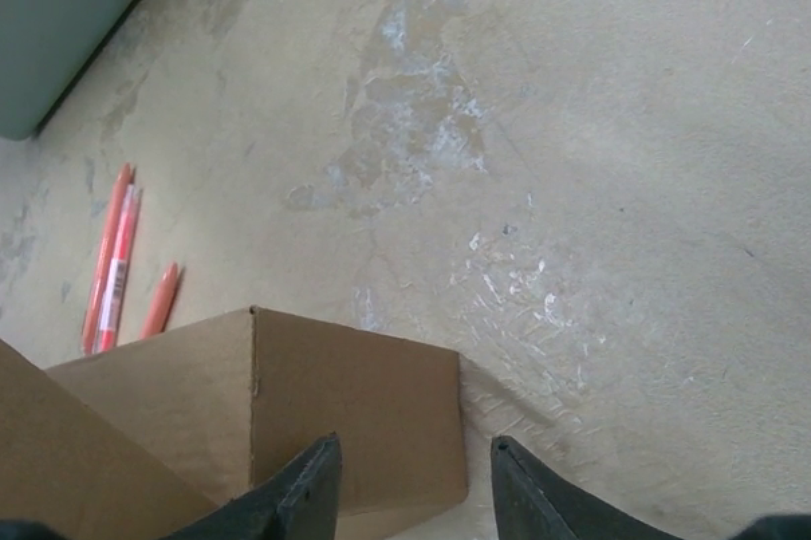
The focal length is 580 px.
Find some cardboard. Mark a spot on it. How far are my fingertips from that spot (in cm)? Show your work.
Where the fingertips would meet: at (414, 471), depth ≈ 14.6 cm
Cardboard: at (225, 391), depth ≈ 14.7 cm
Ahead = object depth - fingertip depth = 14.7 - 14.6 = 0.1 cm
Right of the fingertips ≈ -4.8 cm
Down from the fingertips ≈ -2.0 cm
Straight-line distance = √(ahead² + right² + down²) = √(0.1² + (-4.8)² + (-2.0)²) = 5.2 cm
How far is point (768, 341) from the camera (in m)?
0.155
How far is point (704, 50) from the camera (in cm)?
17.9
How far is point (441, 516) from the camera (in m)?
0.209
